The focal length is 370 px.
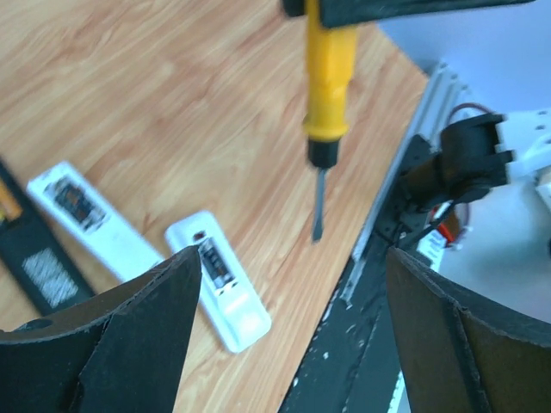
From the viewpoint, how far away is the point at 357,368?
39.7 centimetres

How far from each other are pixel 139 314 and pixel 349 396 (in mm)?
356

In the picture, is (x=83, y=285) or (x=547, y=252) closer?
(x=83, y=285)

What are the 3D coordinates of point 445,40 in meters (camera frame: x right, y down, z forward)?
(0.306, -0.301, 0.653)

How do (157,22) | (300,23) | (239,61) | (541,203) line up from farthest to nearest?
1. (541,203)
2. (300,23)
3. (239,61)
4. (157,22)

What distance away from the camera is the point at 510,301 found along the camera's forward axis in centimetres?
55.3

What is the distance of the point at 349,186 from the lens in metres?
0.48

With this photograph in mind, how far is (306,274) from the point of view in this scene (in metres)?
0.41

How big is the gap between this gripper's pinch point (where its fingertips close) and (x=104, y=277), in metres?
0.23

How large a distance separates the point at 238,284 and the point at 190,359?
0.08 m

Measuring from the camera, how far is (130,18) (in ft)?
1.35

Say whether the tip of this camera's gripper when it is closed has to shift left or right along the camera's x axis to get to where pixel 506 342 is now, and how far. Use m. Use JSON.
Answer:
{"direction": "right", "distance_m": 0.034}

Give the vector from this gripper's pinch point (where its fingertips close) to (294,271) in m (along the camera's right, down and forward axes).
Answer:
(0.014, 0.052, 0.256)

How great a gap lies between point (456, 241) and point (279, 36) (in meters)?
0.39

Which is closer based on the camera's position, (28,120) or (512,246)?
(28,120)

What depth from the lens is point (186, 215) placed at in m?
0.37

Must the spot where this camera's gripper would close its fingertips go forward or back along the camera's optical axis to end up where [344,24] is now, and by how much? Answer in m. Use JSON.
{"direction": "back", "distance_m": 0.036}

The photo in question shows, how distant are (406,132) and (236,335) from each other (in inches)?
16.10

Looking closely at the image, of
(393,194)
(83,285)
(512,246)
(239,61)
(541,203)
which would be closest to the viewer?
(83,285)

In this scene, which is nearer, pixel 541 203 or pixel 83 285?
pixel 83 285

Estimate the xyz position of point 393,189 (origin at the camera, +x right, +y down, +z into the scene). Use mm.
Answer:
(162, -23, 504)

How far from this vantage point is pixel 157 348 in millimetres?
102

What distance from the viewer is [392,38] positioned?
0.69m

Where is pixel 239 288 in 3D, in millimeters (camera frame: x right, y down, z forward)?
(-33, 77, 350)

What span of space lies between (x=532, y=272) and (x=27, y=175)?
28.22 inches

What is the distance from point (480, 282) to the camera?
21.04 inches

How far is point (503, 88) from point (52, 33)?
0.71 metres
